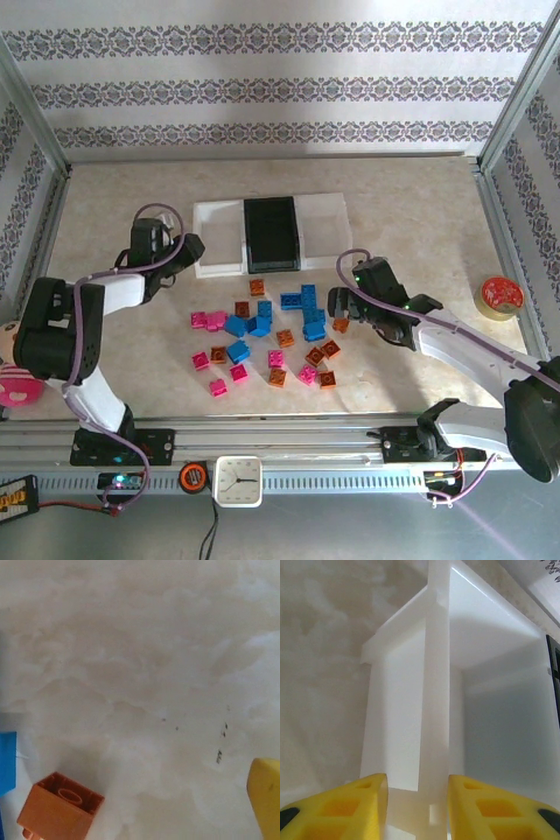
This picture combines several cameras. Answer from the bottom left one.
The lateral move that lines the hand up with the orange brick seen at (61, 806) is 2.0 cm to the left.
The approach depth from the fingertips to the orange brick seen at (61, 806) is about 2.4 cm.
